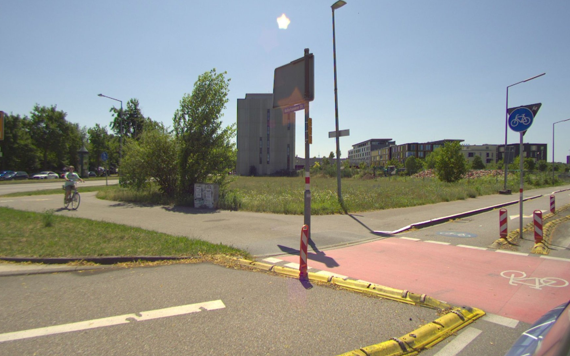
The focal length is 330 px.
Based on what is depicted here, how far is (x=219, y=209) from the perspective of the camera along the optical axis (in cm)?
1276

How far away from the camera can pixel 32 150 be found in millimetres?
56930

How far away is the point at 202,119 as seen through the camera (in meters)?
14.4

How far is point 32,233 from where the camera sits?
300 inches

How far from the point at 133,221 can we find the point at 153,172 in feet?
17.4

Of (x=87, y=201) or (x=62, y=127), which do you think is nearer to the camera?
(x=87, y=201)

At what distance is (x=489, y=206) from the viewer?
15.4 m

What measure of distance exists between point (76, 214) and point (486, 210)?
55.2 feet

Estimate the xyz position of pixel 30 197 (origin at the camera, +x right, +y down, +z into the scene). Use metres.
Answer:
(-14.96, 1.11, 18.56)

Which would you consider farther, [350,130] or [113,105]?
[113,105]

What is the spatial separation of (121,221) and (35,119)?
206 feet

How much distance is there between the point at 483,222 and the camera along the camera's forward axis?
11.2 meters

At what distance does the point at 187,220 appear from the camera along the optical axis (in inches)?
402

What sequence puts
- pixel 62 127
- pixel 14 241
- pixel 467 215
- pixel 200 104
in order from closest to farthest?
pixel 14 241, pixel 467 215, pixel 200 104, pixel 62 127

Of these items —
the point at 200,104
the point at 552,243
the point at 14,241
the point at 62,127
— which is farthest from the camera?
the point at 62,127

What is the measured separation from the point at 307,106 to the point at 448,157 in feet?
115

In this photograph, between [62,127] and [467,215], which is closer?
[467,215]

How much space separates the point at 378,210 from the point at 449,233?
13.0ft

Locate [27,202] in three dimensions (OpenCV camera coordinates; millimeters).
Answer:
(-13028, 1192, 15975)

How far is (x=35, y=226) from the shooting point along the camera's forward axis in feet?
28.3

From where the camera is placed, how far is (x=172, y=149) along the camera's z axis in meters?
16.2

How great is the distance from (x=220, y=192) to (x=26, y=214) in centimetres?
715

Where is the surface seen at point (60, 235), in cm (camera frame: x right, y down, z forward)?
(-510, 127, 724)
